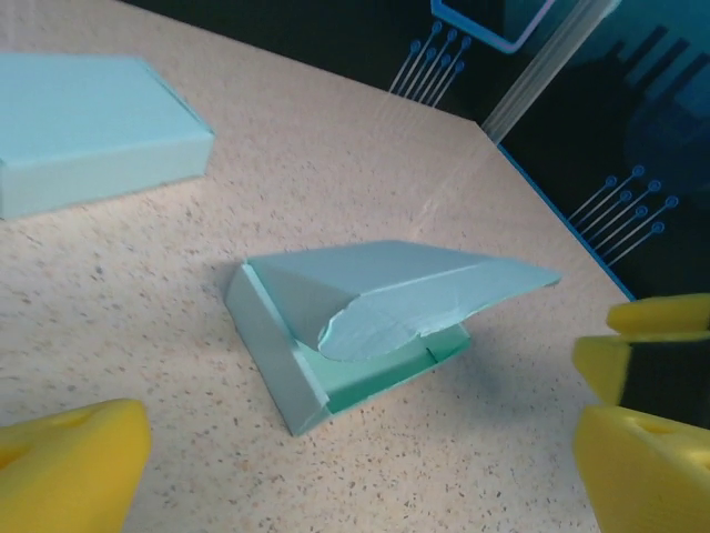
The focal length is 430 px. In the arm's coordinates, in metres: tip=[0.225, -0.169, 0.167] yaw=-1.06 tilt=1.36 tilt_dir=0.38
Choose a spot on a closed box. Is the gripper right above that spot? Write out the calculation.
Closed box: pixel (89, 132)
Spot straight below the gripper: below the image
Gap right in the image ≈ -0.139 m
Gap up in the image ≈ 0.214 m
Image right, in the arm's axes = (cos(yaw), sin(yaw)) = (cos(-1.06), sin(-1.06)) = (0.489, -0.872)
Image up, in the arm's axes = (-sin(yaw), cos(yaw)) = (0.872, 0.489)
Move = gap right · image right + gap up · image up = -0.139 · (0.489, -0.872) + 0.214 · (0.872, 0.489) = (0.119, 0.226) m
Goal = tip + move = (0.225, -0.169) + (0.119, 0.226) = (0.344, 0.057) m
Distance to move = √(0.119² + 0.226²) = 0.255 m
Lined up (within 0.02 m)? 0.255 ≥ 0.02, so no
